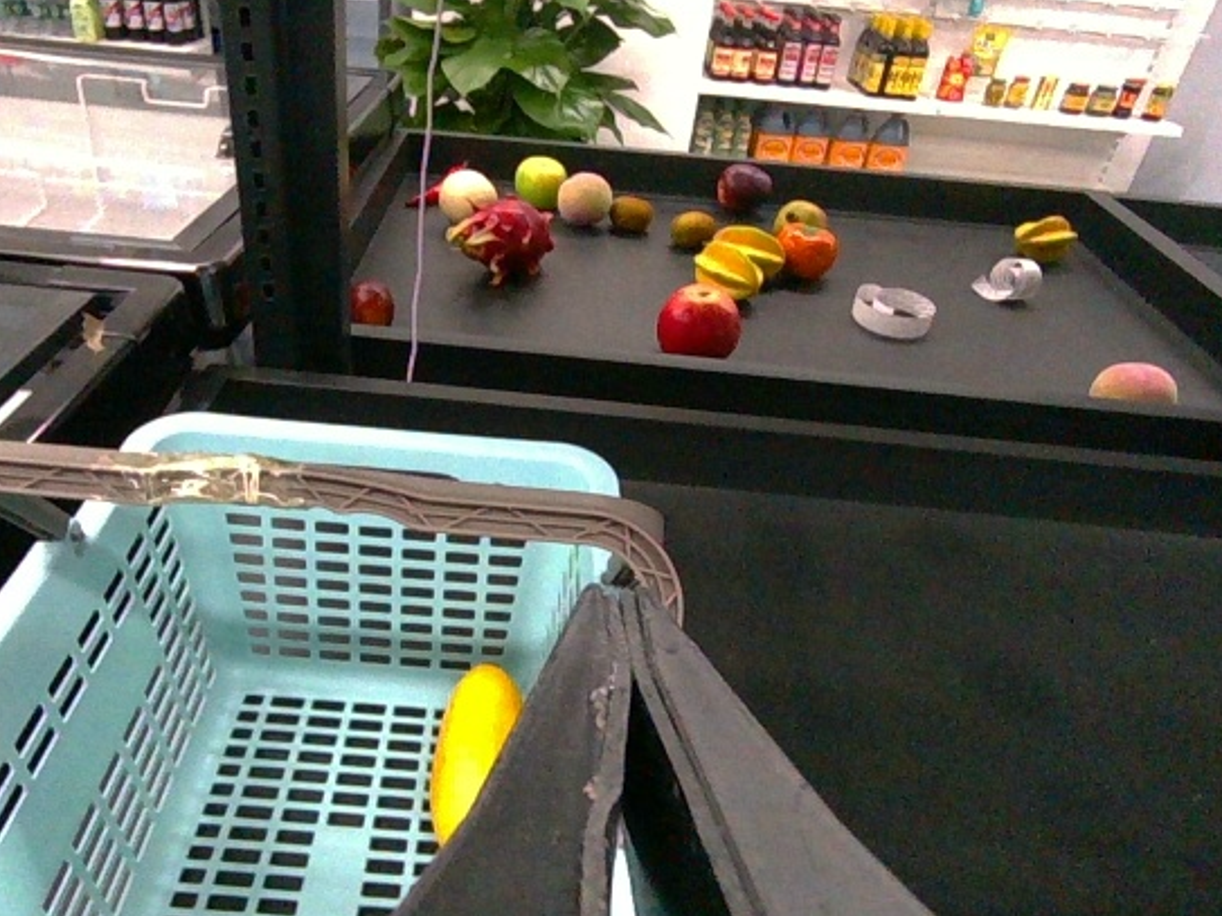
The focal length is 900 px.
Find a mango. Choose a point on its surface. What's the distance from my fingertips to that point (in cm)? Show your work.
Where the fingertips would meet: pixel (612, 609), depth ≈ 10.2 cm
Mango: pixel (473, 743), depth ≈ 52.1 cm
Ahead = object depth − fingertip depth = 52.1 − 10.2 = 41.9 cm
Right of the fingertips ≈ -3.8 cm
Down from the fingertips ≈ 15.4 cm
Straight-line distance = √(ahead² + right² + down²) = √(41.9² + (-3.8)² + 15.4²) = 44.8 cm
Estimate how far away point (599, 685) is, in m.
0.078
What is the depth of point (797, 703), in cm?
64.6
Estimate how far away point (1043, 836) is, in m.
0.574
